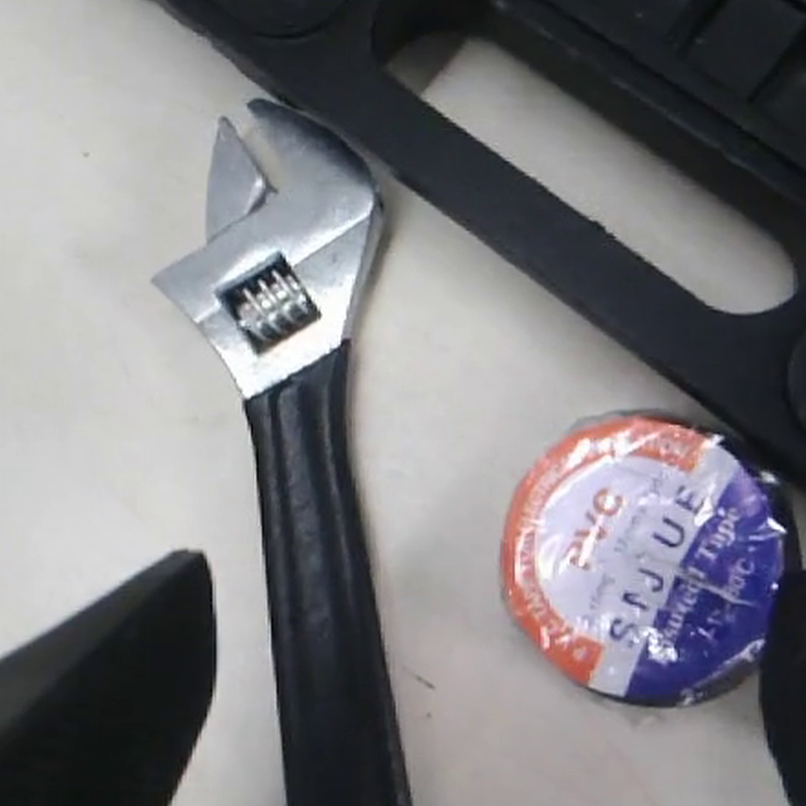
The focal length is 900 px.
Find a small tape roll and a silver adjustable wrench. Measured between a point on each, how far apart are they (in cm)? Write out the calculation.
Small tape roll: at (651, 555), depth ≈ 16.4 cm
Silver adjustable wrench: at (297, 363), depth ≈ 18.4 cm
Offset across the image ≈ 7.7 cm
Depth offset = 18.4 - 16.4 = 2.0 cm
Distance = √(offset across the image² + depth offset²) = √(7.7² + 2.0²) = 8.0 cm
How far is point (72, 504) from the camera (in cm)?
19.1
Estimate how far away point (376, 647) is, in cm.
17.1
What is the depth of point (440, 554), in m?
0.179
